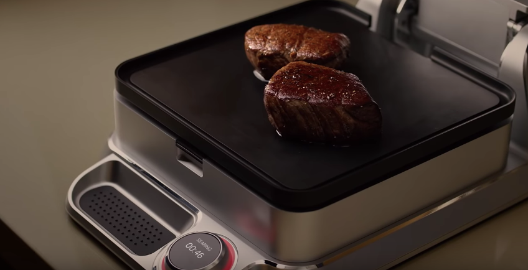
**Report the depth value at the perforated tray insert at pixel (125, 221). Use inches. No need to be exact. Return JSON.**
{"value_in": 37}

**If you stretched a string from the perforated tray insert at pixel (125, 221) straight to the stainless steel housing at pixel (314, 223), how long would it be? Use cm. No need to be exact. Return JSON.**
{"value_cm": 19}

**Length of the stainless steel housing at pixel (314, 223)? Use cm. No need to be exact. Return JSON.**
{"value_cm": 32}

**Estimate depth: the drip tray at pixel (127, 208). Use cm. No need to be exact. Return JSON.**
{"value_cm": 96}

